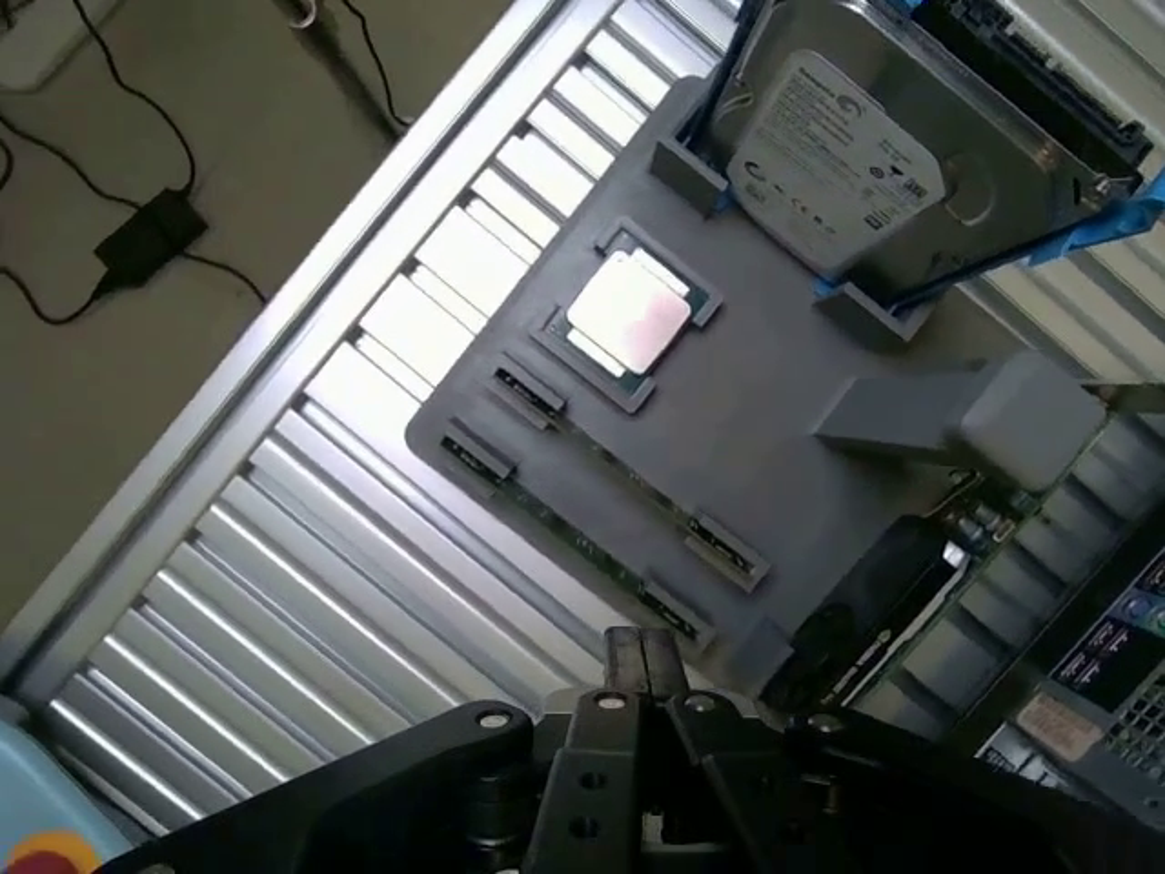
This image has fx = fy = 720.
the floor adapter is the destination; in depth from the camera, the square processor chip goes farther
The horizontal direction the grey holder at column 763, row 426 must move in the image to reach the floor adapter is left.
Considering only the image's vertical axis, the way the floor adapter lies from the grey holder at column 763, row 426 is up.
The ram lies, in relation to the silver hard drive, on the left side of it in the image.
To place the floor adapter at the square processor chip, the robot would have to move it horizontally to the right in the image.
